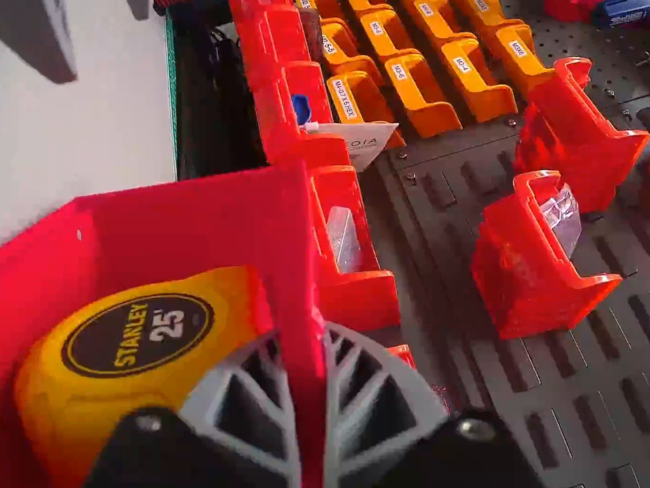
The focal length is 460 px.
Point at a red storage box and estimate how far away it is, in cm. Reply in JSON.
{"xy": [567, 138], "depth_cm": 39.7}
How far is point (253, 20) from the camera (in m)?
0.487
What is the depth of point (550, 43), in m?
0.648
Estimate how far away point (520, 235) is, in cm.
34.8
